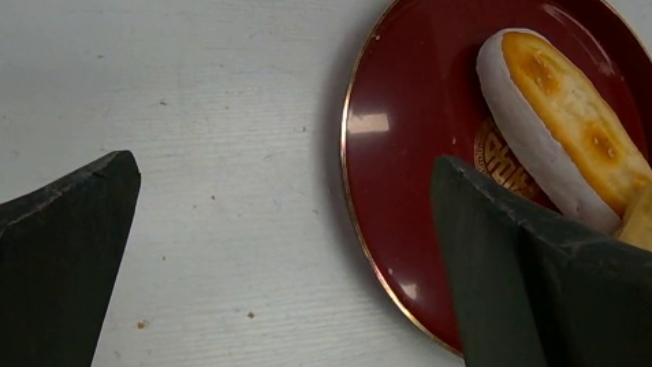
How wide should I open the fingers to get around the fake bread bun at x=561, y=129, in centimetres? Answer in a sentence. Width-wise, the fake bread bun at x=561, y=129 comes in at 7.4 centimetres.
